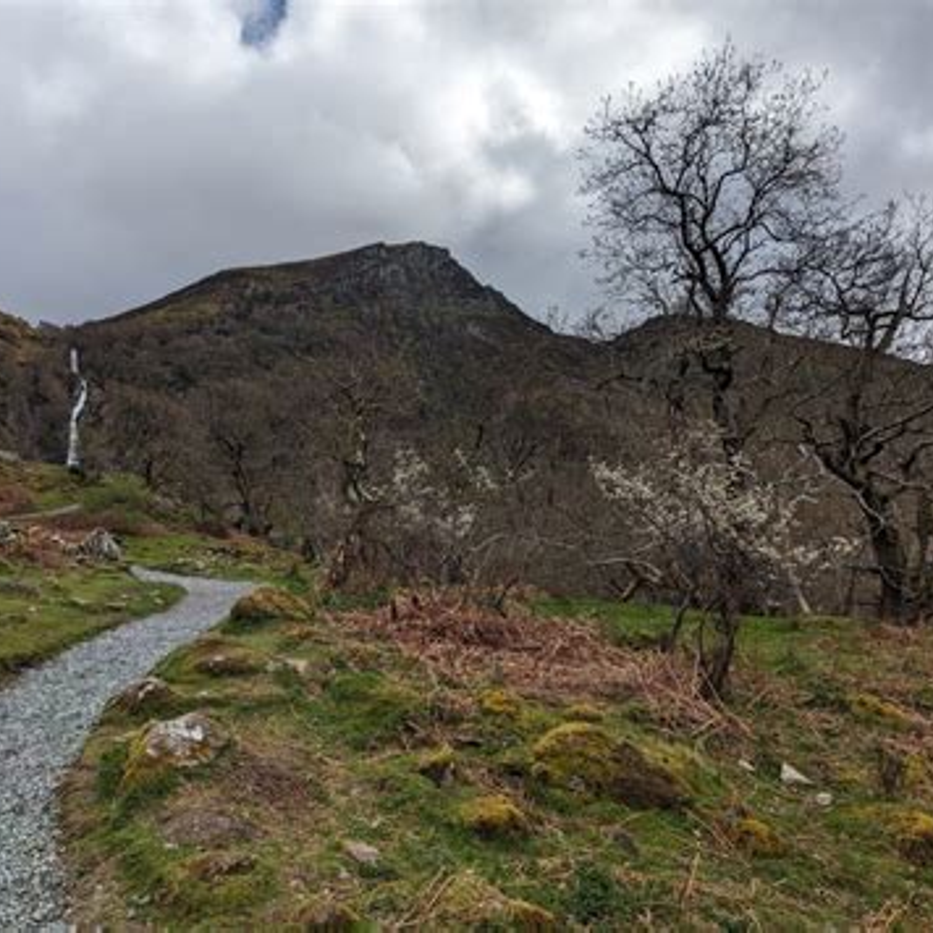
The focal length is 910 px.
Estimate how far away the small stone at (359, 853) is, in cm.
721.5
